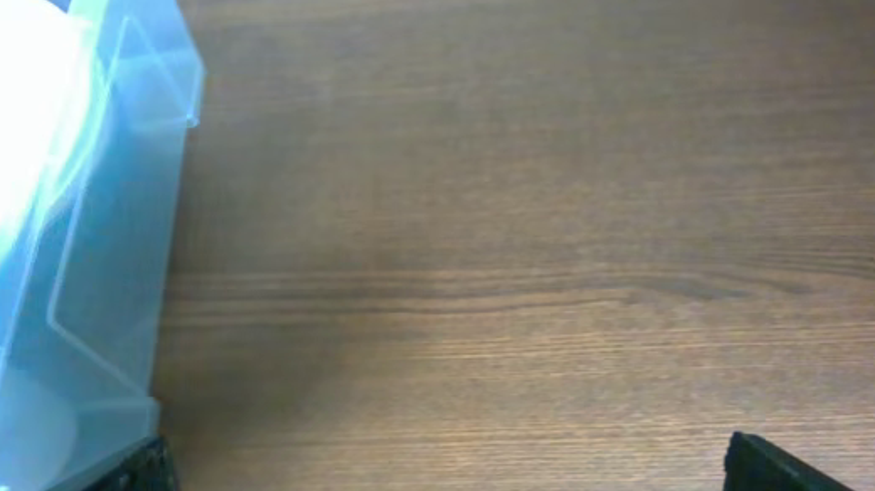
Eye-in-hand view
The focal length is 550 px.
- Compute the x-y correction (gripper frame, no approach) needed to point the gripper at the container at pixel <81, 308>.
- 16.6 centimetres to the left and 5.1 centimetres down.
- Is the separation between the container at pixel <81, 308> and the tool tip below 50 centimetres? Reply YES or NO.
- YES.
